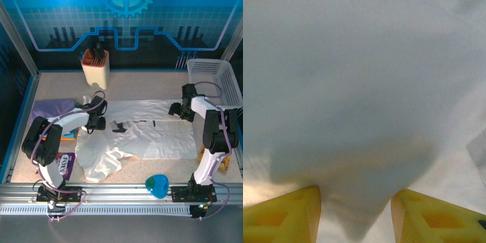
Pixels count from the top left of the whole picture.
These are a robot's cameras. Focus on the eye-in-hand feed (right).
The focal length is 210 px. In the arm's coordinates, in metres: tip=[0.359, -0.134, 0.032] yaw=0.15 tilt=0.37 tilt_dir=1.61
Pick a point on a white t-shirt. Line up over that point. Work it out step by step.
White t-shirt: at (353, 102)
Where the gripper would land: (354, 188)
Error right in the picture ≈ 0.000 m
Error up in the picture ≈ 0.044 m
Picture right, in the arm's axes = (cos(yaw), sin(yaw)) = (cos(0.15), sin(0.15)) = (0.989, 0.149)
Picture up, in the arm's axes = (-sin(yaw), cos(yaw)) = (-0.149, 0.989)
Move = error right × picture right + error up × picture up = 0.000 × (0.989, 0.149) + 0.044 × (-0.149, 0.989) = (-0.007, 0.044) m
Target = tip + move = (0.359, -0.134) + (-0.007, 0.044) = (0.352, -0.090) m
Length of the move = √((-0.007)² + 0.044²) = 0.045 m
Lined up already (within 0.02 m)? 0.045 ≥ 0.02, so no
